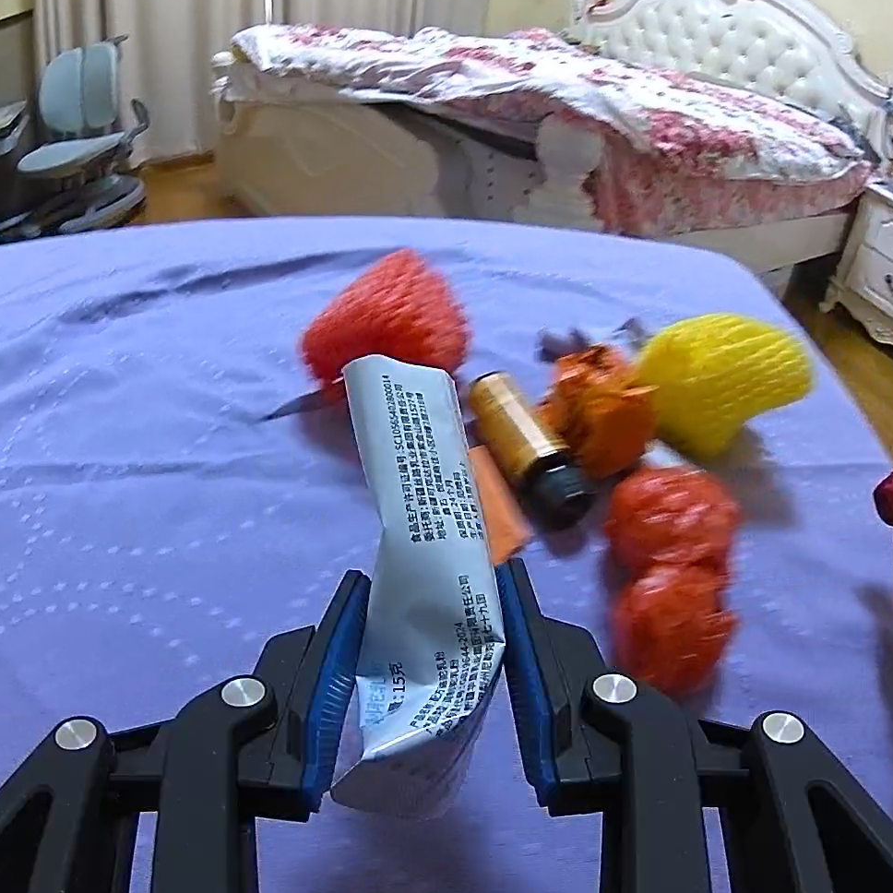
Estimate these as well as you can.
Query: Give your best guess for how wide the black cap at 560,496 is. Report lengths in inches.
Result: The true width of the black cap at 560,496 is 0.9 inches.
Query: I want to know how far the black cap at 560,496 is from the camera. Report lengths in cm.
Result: Looking through the camera, the black cap at 560,496 is about 19.7 centimeters away.
